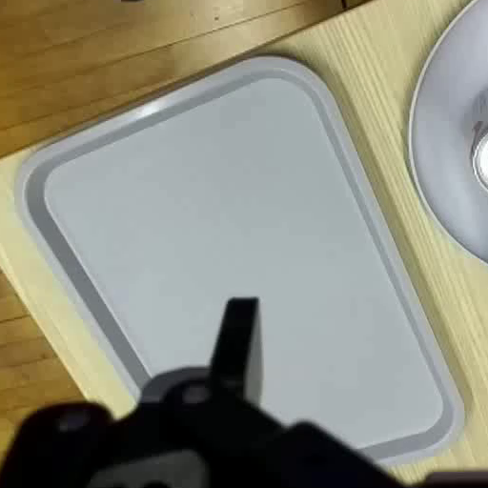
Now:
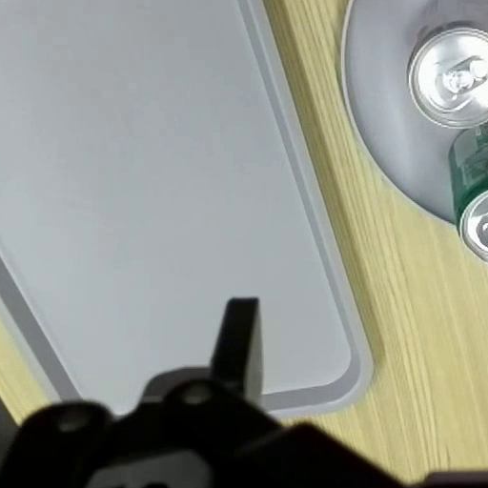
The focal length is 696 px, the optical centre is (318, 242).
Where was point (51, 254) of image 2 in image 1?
[175, 340]
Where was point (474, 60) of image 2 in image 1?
out of view
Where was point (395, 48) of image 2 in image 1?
[454, 138]
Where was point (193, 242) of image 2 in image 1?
[295, 317]
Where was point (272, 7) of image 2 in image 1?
[347, 116]
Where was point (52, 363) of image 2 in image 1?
hidden
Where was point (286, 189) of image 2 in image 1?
[372, 262]
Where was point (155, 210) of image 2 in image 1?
[261, 292]
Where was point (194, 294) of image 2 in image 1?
[299, 357]
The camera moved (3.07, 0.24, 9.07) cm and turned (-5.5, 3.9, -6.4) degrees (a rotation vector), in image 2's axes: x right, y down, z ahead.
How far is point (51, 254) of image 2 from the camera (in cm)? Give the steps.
In image 1: (175, 340)
Lens distortion: small
Without the rotation = (175, 340) rotated by (5.5, -3.9, 6.4) degrees = (120, 254)
Shift in x = 120 - 51 = 69 px
Pixels from centre = 120 - 318 = -198 px
Depth = (focal length * move right - pixels from centre * move ahead) / shift = (696 * 3.07 - (-198) * 9.07) / 69 = (2136.72 - (-1795.86)) / 69 = 3932.58 / 69 = 57.0 cm
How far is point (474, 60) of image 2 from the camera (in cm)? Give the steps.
In image 1: out of view, so can't triangulate
Depth ~ 36.5 cm
